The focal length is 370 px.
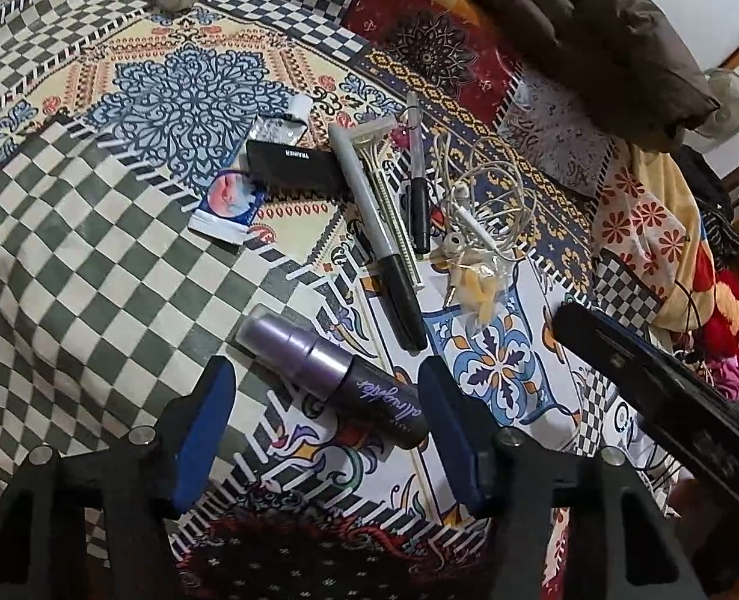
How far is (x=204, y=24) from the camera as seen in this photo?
0.662ft

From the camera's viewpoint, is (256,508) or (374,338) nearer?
(256,508)

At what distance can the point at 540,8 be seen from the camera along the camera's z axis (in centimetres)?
28.0

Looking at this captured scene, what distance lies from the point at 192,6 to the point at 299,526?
1.196 ft

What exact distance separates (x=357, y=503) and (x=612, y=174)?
1.453ft

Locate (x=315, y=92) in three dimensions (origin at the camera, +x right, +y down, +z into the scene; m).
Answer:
(-0.033, -0.138, 0.218)

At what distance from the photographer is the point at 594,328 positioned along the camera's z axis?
124 mm

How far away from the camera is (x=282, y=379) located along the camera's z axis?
0.491 ft

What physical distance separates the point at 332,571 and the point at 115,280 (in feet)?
0.58

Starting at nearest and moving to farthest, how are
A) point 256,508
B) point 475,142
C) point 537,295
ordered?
point 256,508 → point 537,295 → point 475,142

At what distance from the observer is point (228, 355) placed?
0.14 metres

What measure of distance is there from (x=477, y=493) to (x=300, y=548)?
0.437 ft

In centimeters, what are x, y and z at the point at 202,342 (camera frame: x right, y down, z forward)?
(-6.7, 1.8, 13.9)

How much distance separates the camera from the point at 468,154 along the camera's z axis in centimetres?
26.8

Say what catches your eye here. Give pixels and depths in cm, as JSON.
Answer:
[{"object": "brown jacket", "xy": [568, 3], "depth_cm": 26.5}, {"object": "purple spray bottle", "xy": [328, 370], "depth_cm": 14.0}, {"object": "razor", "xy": [371, 145], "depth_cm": 20.5}, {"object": "torn wrapper", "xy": [229, 205], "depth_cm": 15.8}, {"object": "patterned bedspread", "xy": [87, 244], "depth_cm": 12.5}, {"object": "black pen", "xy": [415, 189], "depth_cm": 21.1}]

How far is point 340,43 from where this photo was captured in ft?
0.83

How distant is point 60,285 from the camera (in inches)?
4.52

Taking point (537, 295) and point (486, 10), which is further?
point (486, 10)
